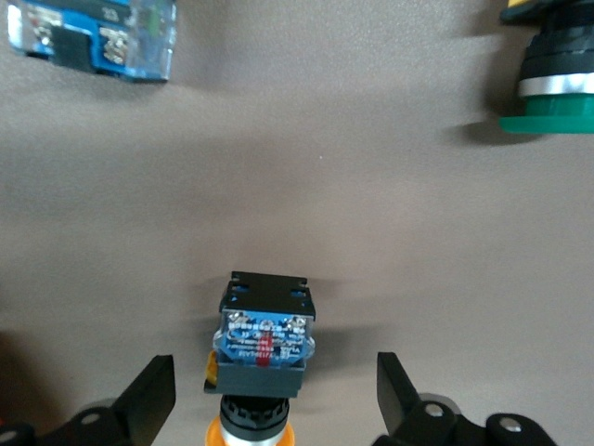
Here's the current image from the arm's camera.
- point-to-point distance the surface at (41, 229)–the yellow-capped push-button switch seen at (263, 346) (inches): 4
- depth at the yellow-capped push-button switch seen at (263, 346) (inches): 5
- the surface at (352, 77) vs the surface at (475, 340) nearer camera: surface at (352, 77)
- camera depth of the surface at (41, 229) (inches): 5
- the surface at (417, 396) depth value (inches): 5
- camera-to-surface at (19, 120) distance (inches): 5
